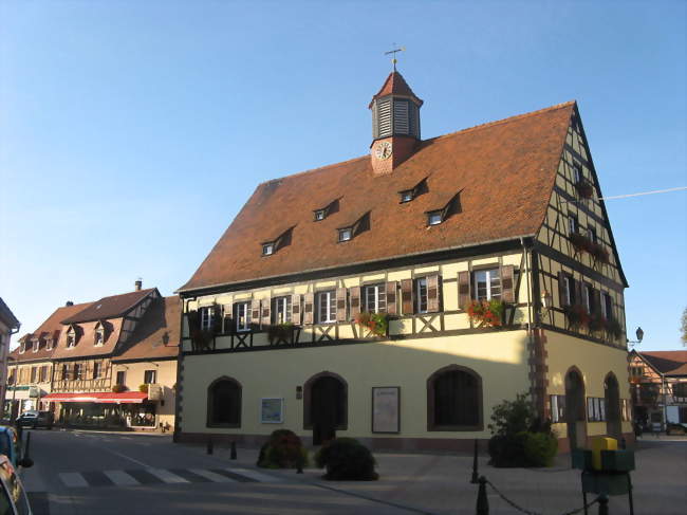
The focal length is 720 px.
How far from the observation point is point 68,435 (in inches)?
1403

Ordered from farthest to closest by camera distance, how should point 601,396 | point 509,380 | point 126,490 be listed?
point 601,396 > point 509,380 > point 126,490

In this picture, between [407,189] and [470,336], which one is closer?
[470,336]

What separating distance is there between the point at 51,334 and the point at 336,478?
46.8 m

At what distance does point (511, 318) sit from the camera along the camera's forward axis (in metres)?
22.0

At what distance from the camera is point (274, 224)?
31.9m

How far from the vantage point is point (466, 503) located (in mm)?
12234

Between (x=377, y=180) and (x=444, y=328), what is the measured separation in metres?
9.02

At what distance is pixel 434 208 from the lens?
25344 millimetres

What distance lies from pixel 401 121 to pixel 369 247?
24.5ft

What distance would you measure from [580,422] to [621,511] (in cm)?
1287

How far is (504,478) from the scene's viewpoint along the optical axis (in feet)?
53.6

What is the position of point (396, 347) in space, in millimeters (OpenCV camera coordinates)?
(1802, 3033, 24328)

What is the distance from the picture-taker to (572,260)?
25109mm

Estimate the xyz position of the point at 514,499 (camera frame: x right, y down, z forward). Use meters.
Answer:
(3.06, 4.33, 12.90)

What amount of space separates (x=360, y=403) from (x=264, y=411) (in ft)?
15.5

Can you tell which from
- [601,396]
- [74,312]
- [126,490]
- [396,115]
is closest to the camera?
[126,490]

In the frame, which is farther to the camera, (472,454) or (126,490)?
(472,454)

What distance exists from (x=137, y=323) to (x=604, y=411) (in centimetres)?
3238

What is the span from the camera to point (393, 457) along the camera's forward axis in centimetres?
2145

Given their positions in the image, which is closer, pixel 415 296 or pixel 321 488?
pixel 321 488

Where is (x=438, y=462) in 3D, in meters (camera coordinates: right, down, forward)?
(2.62, 5.68, 19.95)

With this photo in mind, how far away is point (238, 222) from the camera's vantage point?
3453 cm
